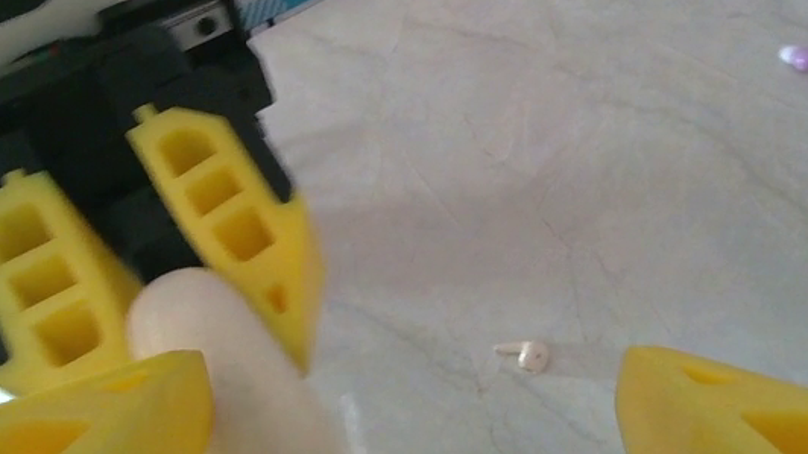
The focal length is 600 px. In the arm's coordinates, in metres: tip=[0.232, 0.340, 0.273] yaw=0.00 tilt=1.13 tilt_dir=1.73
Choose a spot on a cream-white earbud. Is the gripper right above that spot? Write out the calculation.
Cream-white earbud: pixel (533, 351)
Going straight down, the gripper lands: below the image
Gap right in the image ≈ -0.011 m
Gap up in the image ≈ 0.087 m
Image right, in the arm's axes = (cos(yaw), sin(yaw)) = (cos(0.00), sin(0.00)) = (1.000, 0.000)
Image up, in the arm's axes = (-sin(yaw), cos(yaw)) = (0.000, 1.000)
Move = gap right × image right + gap up × image up = -0.011 × (1.000, 0.000) + 0.087 × (0.000, 1.000) = (-0.011, 0.087) m
Goal = tip + move = (0.232, 0.340) + (-0.011, 0.087) = (0.221, 0.427) m
Length of the move = √((-0.011)² + 0.087²) = 0.088 m
Lined up (within 0.02 m)? 0.088 ≥ 0.02, so no
